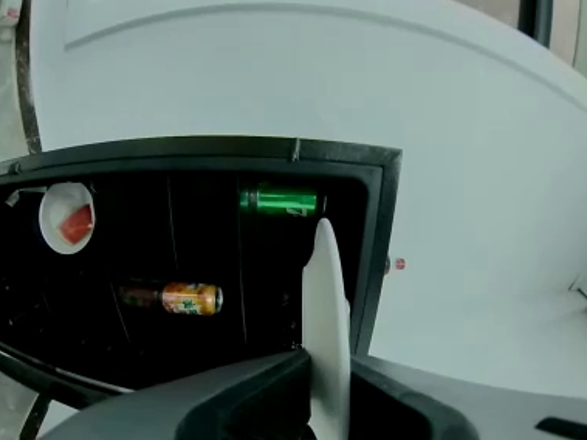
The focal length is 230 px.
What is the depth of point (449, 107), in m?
0.519
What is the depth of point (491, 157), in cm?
58.9
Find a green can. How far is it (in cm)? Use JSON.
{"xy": [285, 202], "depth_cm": 36.4}
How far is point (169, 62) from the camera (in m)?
0.402
